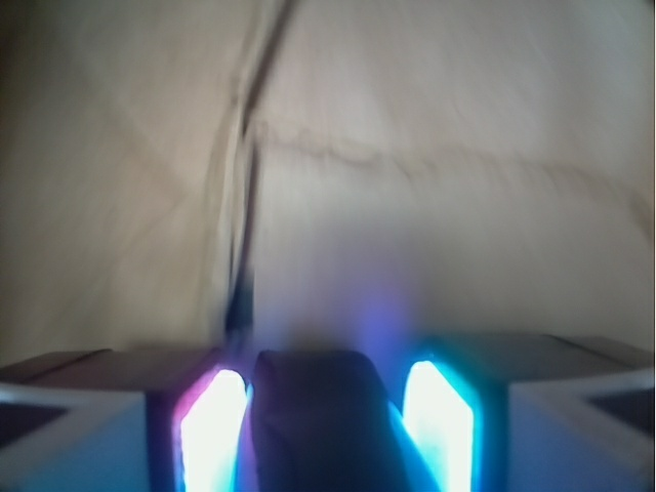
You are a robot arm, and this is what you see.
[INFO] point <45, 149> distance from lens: 91 mm.
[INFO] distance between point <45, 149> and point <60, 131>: 7 mm.
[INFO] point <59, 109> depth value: 90 mm.
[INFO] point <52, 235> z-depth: 91 mm.
